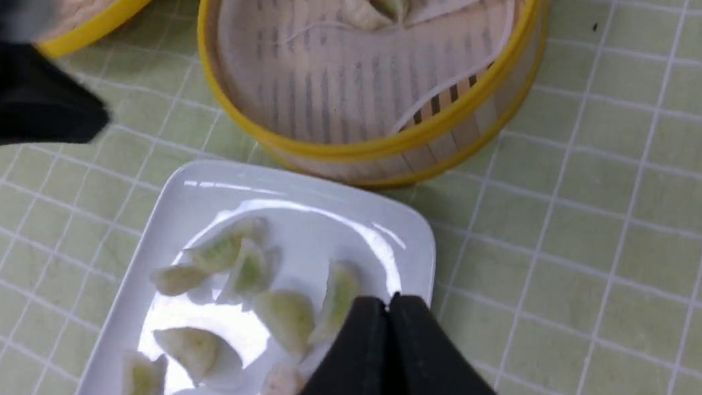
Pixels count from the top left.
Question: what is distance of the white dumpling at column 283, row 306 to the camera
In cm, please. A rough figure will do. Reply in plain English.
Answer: The white dumpling at column 283, row 306 sits about 43 cm away.

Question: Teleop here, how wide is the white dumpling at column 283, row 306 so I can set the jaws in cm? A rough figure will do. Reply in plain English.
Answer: Just about 3 cm.

